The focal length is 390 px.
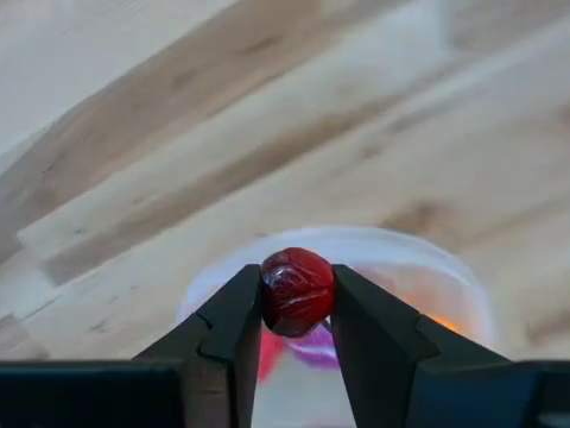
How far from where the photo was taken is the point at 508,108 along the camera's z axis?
0.20 metres

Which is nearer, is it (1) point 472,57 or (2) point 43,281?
(1) point 472,57

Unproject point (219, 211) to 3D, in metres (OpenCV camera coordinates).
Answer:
(-0.040, -0.002, 0.228)

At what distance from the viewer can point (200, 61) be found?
20.2 centimetres

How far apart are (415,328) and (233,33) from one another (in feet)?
0.58

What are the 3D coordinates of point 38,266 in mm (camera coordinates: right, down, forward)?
(-163, 35, 245)

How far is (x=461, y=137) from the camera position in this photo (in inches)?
8.28

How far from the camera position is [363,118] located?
20.9 centimetres

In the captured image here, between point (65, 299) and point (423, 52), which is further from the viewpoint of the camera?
point (65, 299)

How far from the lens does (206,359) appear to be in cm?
5.3

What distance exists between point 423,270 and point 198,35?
0.18 m

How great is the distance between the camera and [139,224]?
23.3 centimetres

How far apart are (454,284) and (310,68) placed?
0.500 feet

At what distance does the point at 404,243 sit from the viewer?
230 millimetres

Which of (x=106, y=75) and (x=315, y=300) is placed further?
(x=106, y=75)

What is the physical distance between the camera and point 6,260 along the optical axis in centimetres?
24.4

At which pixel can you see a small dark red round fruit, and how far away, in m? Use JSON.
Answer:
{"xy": [298, 291], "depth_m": 0.092}

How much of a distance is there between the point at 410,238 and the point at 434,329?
167mm
